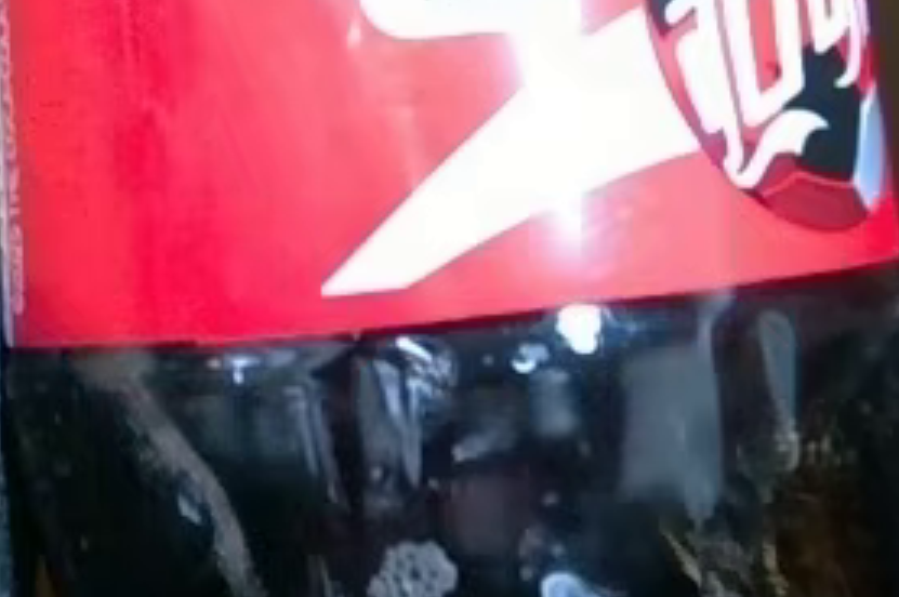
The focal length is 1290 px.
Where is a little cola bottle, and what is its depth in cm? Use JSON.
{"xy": [455, 238], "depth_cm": 6.8}
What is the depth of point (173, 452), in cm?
7.0
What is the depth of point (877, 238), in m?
0.078
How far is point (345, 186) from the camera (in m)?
0.069
